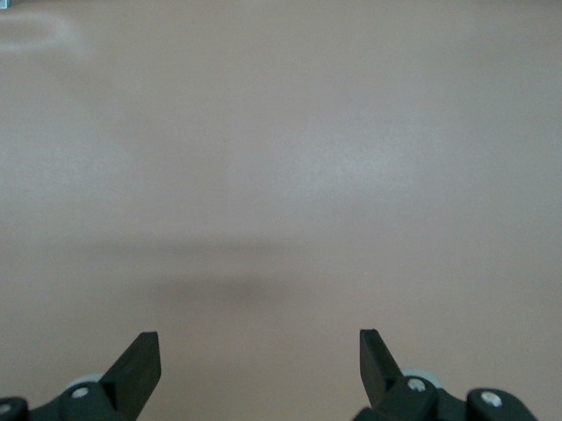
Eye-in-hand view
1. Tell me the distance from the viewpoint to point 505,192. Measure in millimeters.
Around 596 millimeters
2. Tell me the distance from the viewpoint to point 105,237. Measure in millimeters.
Around 636 millimeters
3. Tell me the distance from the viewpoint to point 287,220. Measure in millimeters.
Around 617 millimeters
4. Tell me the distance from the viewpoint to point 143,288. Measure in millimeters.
Around 636 millimeters
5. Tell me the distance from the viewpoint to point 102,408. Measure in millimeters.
Around 97 millimeters
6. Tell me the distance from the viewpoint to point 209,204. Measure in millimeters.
Around 623 millimeters
